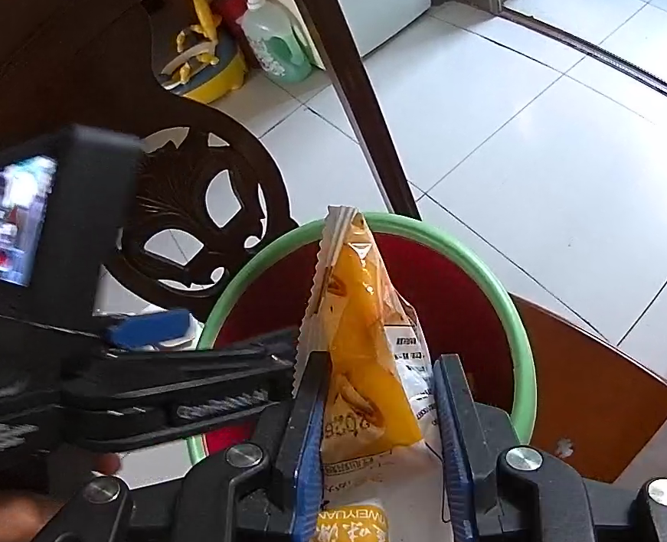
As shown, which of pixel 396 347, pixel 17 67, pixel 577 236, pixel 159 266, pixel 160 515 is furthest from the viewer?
pixel 577 236

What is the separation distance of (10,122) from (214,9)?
148.2 cm

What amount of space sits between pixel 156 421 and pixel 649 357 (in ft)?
3.097

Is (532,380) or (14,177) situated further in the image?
(532,380)

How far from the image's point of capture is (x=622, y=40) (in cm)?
116.6

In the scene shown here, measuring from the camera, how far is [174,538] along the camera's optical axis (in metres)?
0.060

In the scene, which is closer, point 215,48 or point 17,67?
point 17,67

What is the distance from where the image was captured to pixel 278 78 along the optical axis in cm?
154.2

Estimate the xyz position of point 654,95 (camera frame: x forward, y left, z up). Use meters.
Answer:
(1.038, -0.897, 0.491)

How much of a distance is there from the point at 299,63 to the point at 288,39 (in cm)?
10.2

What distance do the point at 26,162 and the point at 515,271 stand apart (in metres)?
0.979

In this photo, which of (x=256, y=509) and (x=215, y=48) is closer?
(x=256, y=509)

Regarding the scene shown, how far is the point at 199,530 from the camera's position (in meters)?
0.062

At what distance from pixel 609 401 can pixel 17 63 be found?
0.610 m

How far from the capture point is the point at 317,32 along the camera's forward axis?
337mm

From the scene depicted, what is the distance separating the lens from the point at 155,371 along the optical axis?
0.139 metres

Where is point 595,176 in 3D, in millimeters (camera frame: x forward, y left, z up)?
(996, -628, 224)

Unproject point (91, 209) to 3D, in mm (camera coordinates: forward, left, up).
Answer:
(124, 71, 17)

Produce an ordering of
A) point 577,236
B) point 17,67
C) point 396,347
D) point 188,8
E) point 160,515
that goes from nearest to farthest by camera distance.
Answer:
point 160,515
point 396,347
point 17,67
point 577,236
point 188,8

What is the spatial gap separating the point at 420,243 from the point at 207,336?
0.171 meters

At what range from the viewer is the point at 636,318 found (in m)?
0.820

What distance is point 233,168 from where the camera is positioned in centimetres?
36.9

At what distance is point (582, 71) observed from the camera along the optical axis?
3.806 feet
